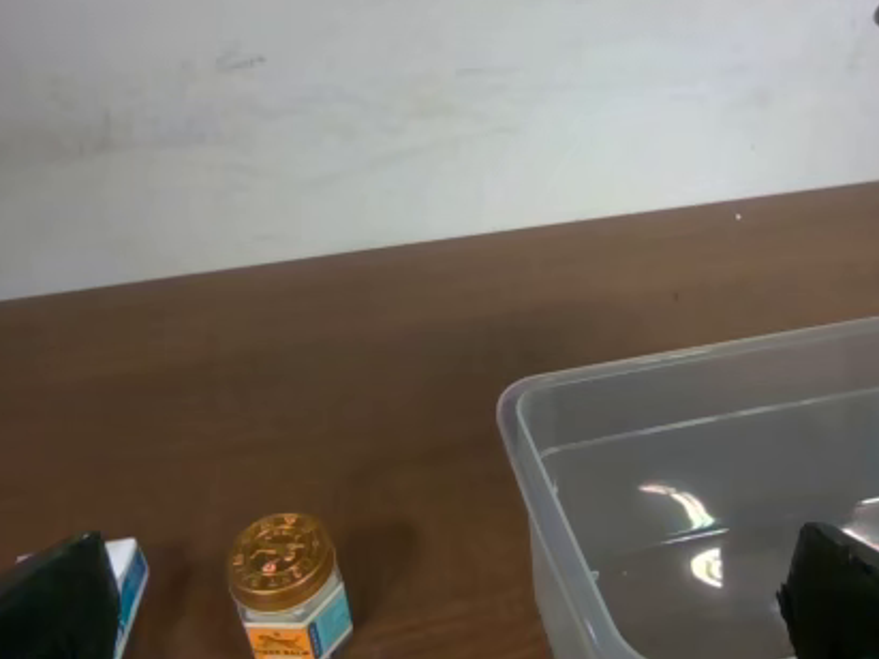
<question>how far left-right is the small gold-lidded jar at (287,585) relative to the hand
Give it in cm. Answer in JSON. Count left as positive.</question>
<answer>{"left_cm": 6.0}</answer>
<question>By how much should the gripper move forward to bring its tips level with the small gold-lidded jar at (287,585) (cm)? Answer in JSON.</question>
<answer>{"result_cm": 10.9}</answer>
